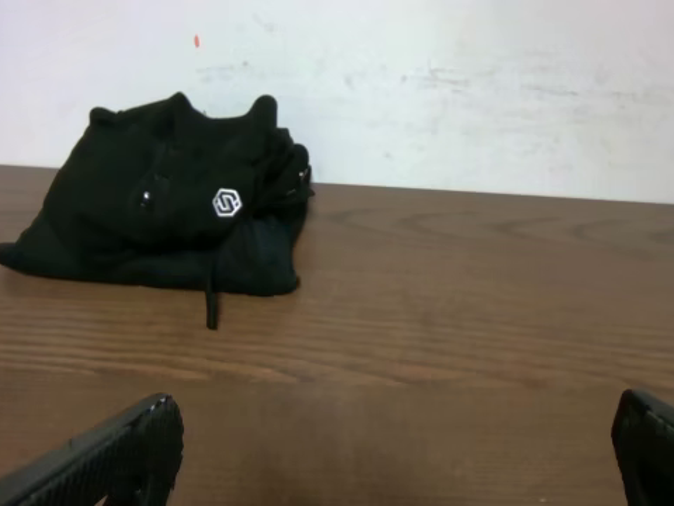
Prompt: Advance the TCP 100 mm along its approach direction: would it remain short of the black garment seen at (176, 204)? Reply YES or NO.
Response: YES.

Prompt: Need the left-right offset of the black garment wrt the fingertips. (in millimeters)
Response: left: 162

